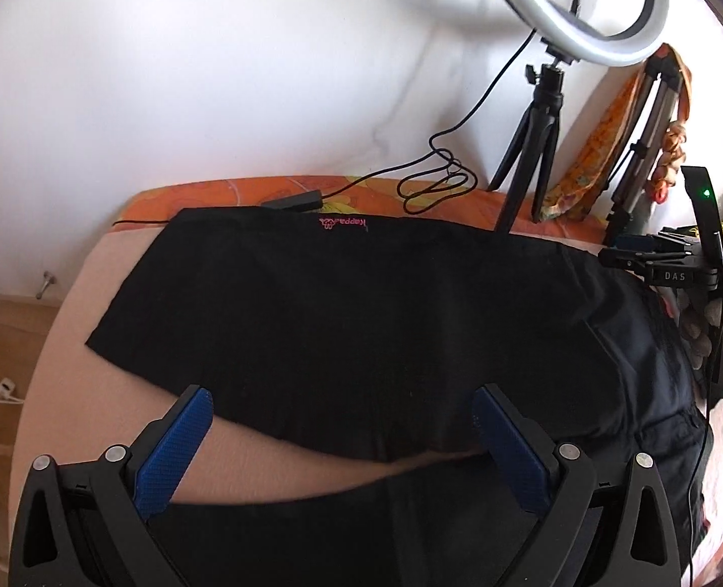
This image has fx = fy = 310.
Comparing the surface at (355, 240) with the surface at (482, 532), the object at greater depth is the surface at (355, 240).
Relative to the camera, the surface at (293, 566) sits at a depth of 0.118 m.
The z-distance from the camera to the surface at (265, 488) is 0.154 m.
